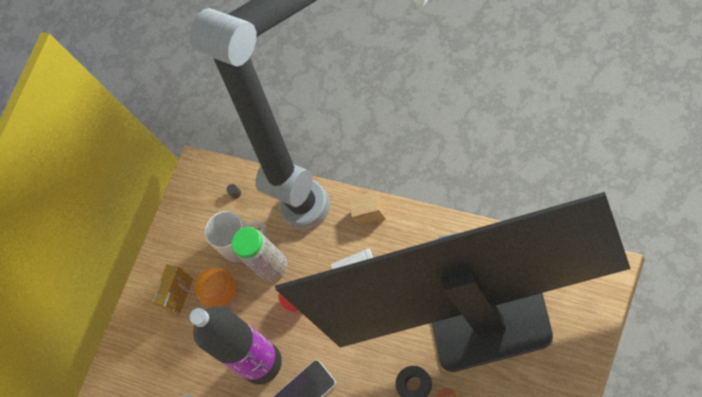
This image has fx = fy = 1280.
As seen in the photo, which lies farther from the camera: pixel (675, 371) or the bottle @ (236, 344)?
pixel (675, 371)

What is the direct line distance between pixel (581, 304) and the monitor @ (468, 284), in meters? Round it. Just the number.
0.3

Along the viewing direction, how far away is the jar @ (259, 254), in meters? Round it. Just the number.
2.5

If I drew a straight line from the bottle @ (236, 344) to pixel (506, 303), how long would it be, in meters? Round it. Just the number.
0.5

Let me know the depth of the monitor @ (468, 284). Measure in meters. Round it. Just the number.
2.2

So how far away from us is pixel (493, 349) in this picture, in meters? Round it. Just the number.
2.4

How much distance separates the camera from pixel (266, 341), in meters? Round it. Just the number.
2.5

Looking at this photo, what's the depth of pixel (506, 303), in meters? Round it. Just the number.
2.4

